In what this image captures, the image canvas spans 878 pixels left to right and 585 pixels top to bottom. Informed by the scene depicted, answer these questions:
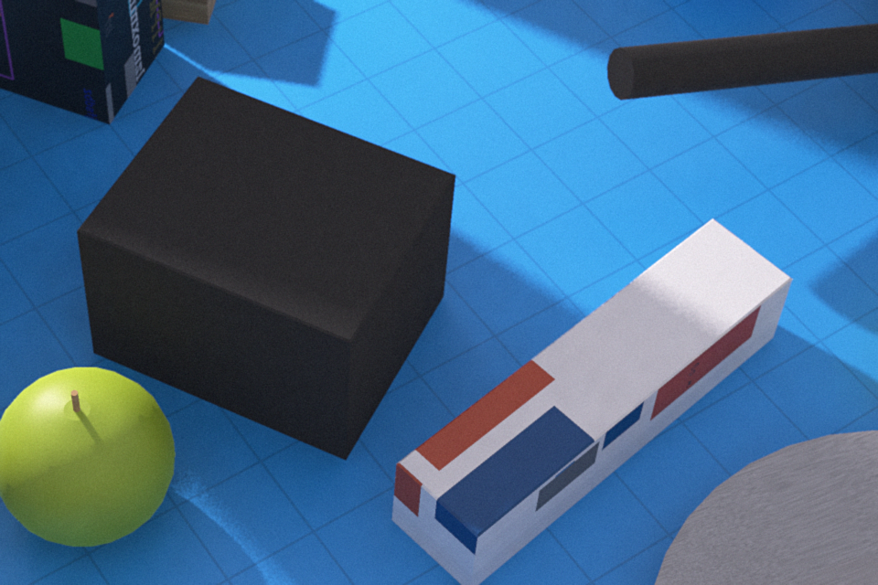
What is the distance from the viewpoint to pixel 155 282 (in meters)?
0.699

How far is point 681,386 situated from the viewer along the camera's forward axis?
732mm

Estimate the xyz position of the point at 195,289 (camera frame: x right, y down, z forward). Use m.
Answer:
(-0.089, -0.001, 0.690)

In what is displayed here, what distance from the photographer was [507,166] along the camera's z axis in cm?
83.3

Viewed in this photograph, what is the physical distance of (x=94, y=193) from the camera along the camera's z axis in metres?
0.809

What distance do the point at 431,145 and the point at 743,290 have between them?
0.549 feet

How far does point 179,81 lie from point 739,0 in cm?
27.1

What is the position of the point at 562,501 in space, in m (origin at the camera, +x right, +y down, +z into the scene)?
(0.047, 0.079, 0.713)

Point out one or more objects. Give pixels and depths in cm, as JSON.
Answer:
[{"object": "box", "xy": [267, 264], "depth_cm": 69.1}]

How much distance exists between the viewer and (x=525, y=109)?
855 mm

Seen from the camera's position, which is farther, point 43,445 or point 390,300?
point 390,300

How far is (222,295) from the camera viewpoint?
68.5 cm

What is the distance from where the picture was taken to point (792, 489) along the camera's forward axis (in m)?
0.717

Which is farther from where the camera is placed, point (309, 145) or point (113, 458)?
point (309, 145)

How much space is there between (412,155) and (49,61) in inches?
6.39

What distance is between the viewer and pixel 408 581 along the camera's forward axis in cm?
70.1

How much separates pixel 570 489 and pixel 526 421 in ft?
0.109

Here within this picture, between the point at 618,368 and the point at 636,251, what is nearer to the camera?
the point at 618,368
